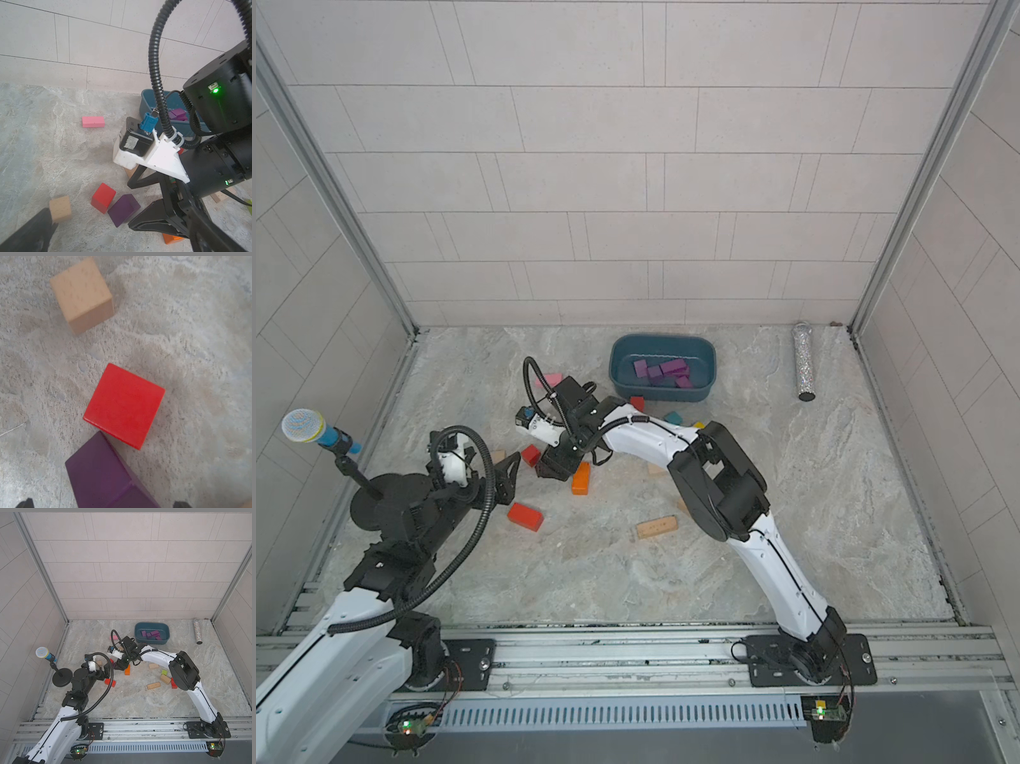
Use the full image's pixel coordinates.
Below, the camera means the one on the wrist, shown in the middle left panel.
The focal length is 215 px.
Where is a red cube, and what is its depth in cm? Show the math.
Position in the image: (123, 404)
Endpoints: (94, 391), (153, 420)
Span in the image = sqrt((153 - 94)^2 + (420 - 391)^2) = 66 px
Physical span ≈ 3.1 cm
Depth = focal length * physical span / span in the image = 215 * 3.1 / 66 = 10.1 cm
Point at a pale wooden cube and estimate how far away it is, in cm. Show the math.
Position in the image: (83, 295)
Endpoints: (60, 307), (106, 283)
Span in the image = sqrt((106 - 60)^2 + (307 - 283)^2) = 52 px
Physical span ≈ 3.0 cm
Depth = focal length * physical span / span in the image = 215 * 3.0 / 52 = 12.4 cm
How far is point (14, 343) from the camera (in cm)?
14.9
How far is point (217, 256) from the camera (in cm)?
13.9
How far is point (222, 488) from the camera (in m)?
0.116
